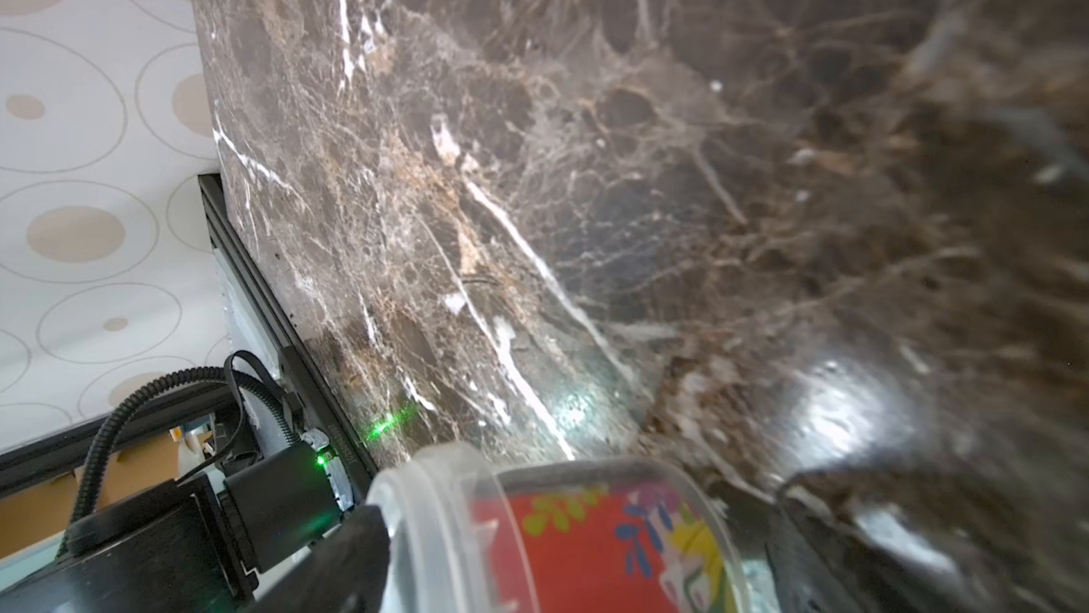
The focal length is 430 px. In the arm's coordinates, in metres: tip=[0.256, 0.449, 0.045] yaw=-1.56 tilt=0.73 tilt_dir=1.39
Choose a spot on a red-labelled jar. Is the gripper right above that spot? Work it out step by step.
Red-labelled jar: at (585, 577)
Where the gripper would land: (581, 524)
Error right in the picture: about 0.010 m
Error up in the picture: about 0.003 m
Picture right, in the arm's axes = (cos(yaw), sin(yaw)) = (cos(-1.56), sin(-1.56)) = (0.011, -1.000)
Picture up, in the arm's axes = (-sin(yaw), cos(yaw)) = (1.000, 0.011)
Move = error right * picture right + error up * picture up = 0.010 * (0.011, -1.000) + 0.003 * (1.000, 0.011) = (0.003, -0.010) m
Target = tip + move = (0.256, 0.449) + (0.003, -0.010) = (0.259, 0.439) m
Length of the move = sqrt(0.003^2 + (-0.010)^2) = 0.010 m
Lined up (within 0.02 m)? 0.010 < 0.02, so yes
